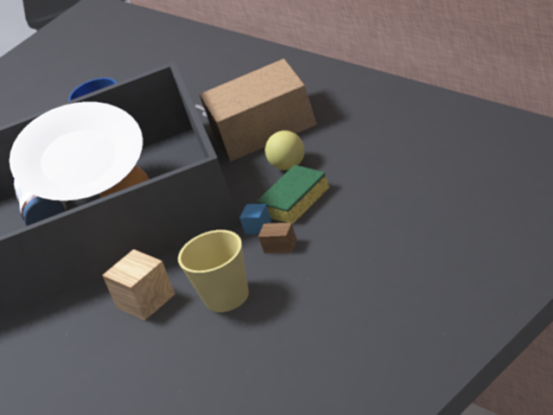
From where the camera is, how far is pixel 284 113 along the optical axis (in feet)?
8.247

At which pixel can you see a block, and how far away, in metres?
[138, 284], 2.247 metres

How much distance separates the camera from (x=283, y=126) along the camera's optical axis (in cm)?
252.4

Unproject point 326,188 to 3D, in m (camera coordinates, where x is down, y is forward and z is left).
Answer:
(-0.026, 2.395, -0.070)

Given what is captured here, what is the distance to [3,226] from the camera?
2.549 m

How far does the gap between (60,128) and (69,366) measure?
426 millimetres

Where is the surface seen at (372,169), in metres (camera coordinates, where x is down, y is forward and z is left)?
(-0.054, 2.408, -0.137)

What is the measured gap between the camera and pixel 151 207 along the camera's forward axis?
2.334 m

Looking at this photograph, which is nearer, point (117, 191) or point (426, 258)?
point (426, 258)

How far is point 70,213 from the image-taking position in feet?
7.570

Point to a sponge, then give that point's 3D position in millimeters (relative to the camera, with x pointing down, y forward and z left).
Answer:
(294, 194), at (-19, 2363, -25)

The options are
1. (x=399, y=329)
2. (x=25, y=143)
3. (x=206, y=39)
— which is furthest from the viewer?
(x=206, y=39)

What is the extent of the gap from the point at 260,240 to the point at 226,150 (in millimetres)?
251

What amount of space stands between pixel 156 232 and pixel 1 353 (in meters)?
0.270

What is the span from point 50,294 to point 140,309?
0.565ft

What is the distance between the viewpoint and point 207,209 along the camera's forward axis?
235.9 centimetres

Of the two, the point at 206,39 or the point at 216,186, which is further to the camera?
the point at 206,39

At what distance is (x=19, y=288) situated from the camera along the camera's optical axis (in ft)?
7.706

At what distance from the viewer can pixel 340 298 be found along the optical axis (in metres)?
2.195
